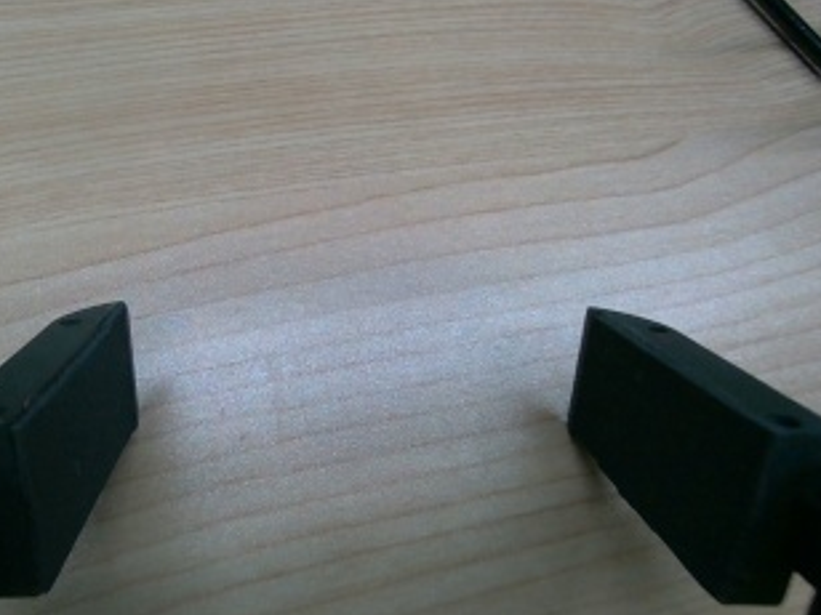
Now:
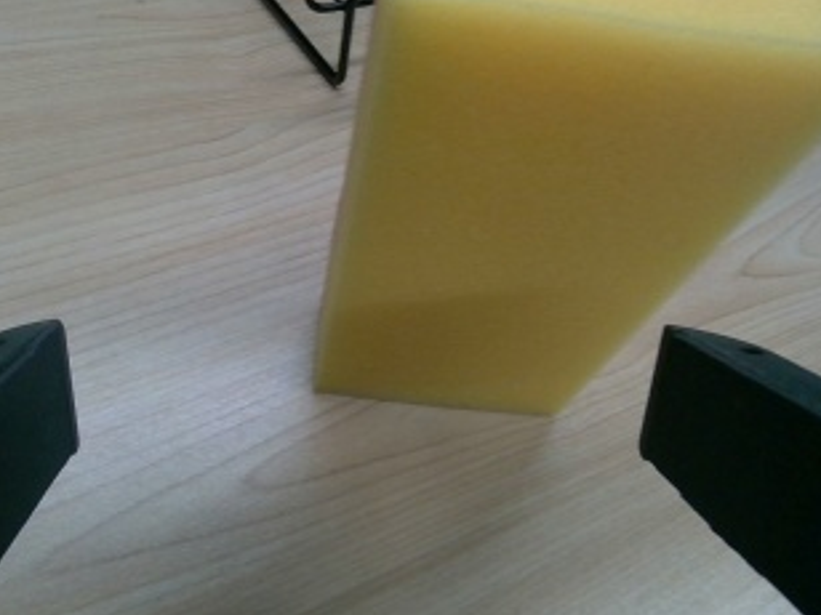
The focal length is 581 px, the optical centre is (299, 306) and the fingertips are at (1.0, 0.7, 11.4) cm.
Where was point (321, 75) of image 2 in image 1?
[793, 55]
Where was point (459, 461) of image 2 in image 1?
out of view
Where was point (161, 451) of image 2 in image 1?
out of view
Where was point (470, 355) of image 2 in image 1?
out of view
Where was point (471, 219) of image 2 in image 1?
out of view
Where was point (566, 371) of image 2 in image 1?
out of view
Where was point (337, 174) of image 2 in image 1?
out of view
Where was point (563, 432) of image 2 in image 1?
out of view
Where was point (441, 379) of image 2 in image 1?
out of view
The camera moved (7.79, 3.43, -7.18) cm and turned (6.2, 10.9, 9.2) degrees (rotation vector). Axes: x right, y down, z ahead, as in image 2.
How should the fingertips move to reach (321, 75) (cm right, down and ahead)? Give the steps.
In image 1: (793, 55)
Lens distortion: small
With the camera's turn undone = (793, 55) rotated by (-6.2, -10.9, -9.2) degrees = (580, 96)
Shift in x = 580 − 321 = 259 px
Pixels from centre = 580 − 299 = 281 px
Depth = (focal length × move right − pixels from centre × move ahead) ÷ shift = (581 × 7.79 − 281 × (-7.18)) ÷ 259 = (4525.99 − (-2017.58)) ÷ 259 = 6543.57 ÷ 259 = 25.3 cm
Right of the camera = (x − centre x) × depth ÷ focal length = (321 − 299) × 25.3 ÷ 581 = 1.0 cm
Down from the camera = (y − centre y) × depth ÷ focal length = (75 − 306) × 25.3 ÷ 581 = -10.1 cm
From the fingertips = (right, down, depth) − fingertips = (1.0, -10.1, 25.3) − (1.0, 0.7, 11.4) = (0.0, -10.8, 13.9) cm
Is that point where the fingertips would close? no
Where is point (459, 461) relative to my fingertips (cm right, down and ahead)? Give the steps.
In image 1: out of view, so can't triangulate
Estimated depth ≈ 15.5 cm
Right of the camera = (x − centre x) × depth ÷ focal length = (459 − 299) × 15.5 ÷ 581 = 4.3 cm
Down from the camera = (y − centre y) × depth ÷ focal length = (461 − 306) × 15.5 ÷ 581 = 4.1 cm
From the fingertips = (right, down, depth) − fingertips = (4.3, 4.1, 15.5) − (1.0, 0.7, 11.4) = (3.3, 3.4, 4.1) cm
Is that point where the fingertips would close? no
